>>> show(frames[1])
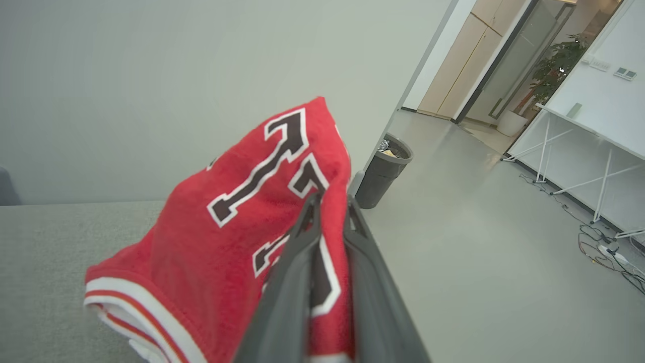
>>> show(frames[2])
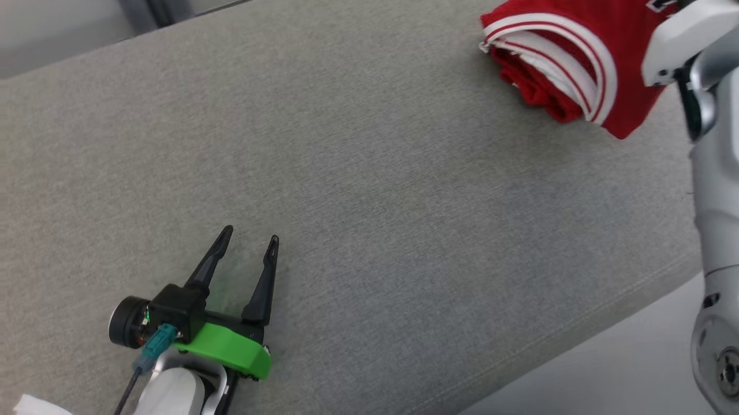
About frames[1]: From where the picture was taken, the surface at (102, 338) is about 8.5 inches away.
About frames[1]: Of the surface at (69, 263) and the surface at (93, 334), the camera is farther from the surface at (69, 263).
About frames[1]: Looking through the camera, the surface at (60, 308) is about 8.7 inches away.
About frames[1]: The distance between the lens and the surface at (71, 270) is 9.9 inches.
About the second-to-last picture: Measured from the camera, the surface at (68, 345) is 8.0 inches away.
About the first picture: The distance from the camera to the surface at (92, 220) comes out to 12.4 inches.
